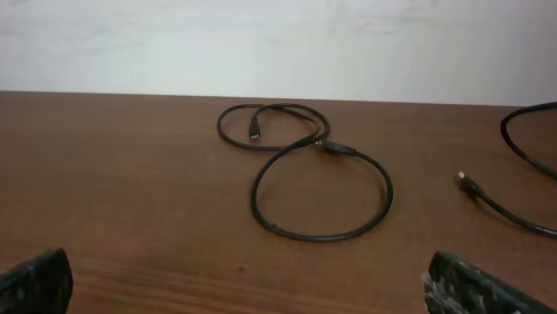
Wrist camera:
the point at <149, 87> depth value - 64.3 cm
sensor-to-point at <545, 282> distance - 30.7 cm
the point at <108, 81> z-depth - 64.5 cm
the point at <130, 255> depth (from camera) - 32.4 cm
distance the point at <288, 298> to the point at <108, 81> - 54.2 cm
